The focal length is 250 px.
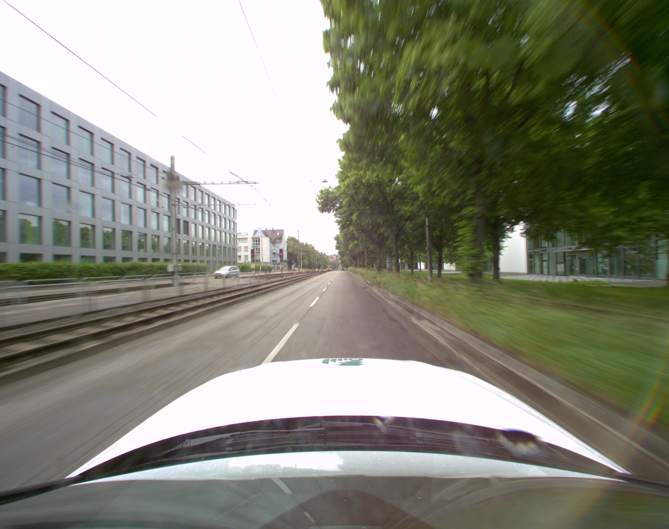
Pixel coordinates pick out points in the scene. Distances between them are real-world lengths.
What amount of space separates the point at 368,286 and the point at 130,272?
2503cm

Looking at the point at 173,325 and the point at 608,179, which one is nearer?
the point at 173,325

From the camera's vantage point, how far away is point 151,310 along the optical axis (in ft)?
29.4

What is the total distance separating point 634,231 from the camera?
1520cm

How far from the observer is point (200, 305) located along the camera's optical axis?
10817 mm

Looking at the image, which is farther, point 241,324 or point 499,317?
point 241,324

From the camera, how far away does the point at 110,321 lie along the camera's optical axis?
7.34 metres

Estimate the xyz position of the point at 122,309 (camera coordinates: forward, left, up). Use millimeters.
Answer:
(8839, 7653, -1619)

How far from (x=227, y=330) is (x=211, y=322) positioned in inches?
51.8

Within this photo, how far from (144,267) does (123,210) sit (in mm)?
11553

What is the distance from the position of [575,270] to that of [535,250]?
29.0ft

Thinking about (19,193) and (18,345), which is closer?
(18,345)

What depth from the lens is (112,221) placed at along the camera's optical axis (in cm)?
3147

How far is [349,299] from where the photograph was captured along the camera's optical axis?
11665 mm

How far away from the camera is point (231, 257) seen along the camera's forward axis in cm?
6394

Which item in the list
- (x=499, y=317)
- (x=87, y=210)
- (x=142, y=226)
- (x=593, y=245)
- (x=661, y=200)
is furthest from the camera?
(x=142, y=226)

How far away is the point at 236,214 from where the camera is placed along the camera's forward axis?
2726 inches

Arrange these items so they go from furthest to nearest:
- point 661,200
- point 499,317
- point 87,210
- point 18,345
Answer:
point 87,210, point 661,200, point 18,345, point 499,317

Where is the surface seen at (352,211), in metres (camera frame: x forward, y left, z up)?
(19.01, -1.02, 3.88)

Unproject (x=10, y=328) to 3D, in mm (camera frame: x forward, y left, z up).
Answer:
(5967, 7822, -1543)

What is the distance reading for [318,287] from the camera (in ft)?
61.4

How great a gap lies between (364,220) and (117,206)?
107 ft

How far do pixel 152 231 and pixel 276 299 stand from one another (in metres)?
36.6
